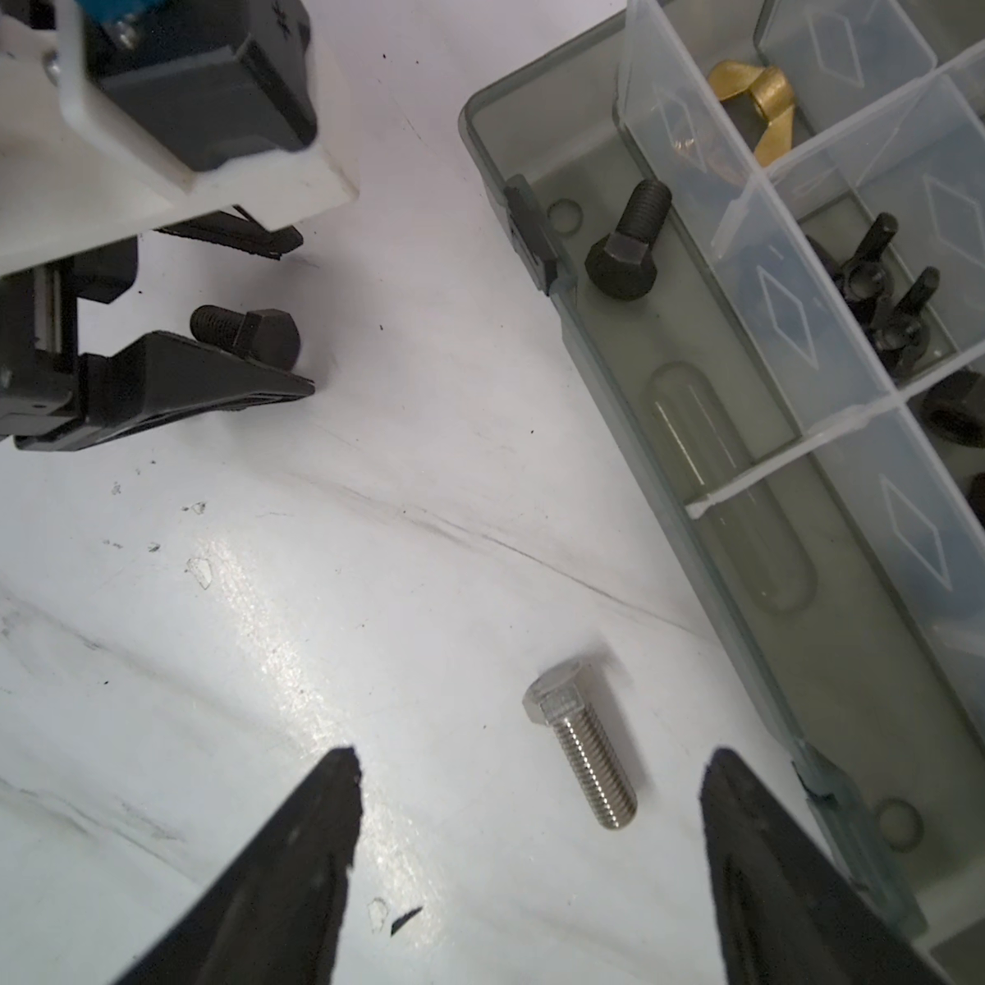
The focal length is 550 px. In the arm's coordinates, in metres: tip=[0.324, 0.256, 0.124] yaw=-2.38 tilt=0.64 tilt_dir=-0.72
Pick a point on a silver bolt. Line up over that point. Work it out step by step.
Silver bolt: at (581, 752)
Going straight down, the gripper lands at: (552, 694)
Error right in the image: about 0.010 m
Error up in the image: about -0.017 m
Image right, in the arm's axes = (cos(yaw), sin(yaw)) = (cos(-2.38), sin(-2.38)) = (-0.724, -0.690)
Image up, in the arm's axes = (-sin(yaw), cos(yaw)) = (0.690, -0.724)
Move = error right * image right + error up * image up = 0.010 * (-0.724, -0.690) + (-0.017) * (0.690, -0.724) = (-0.019, 0.005) m
Goal = tip + move = (0.324, 0.256) + (-0.019, 0.005) = (0.305, 0.261) m
Length of the move = sqrt((-0.019)^2 + 0.005^2) = 0.01965 m
Lined up before the move (within 0.02 m)? 0.01965 < 0.02, so yes
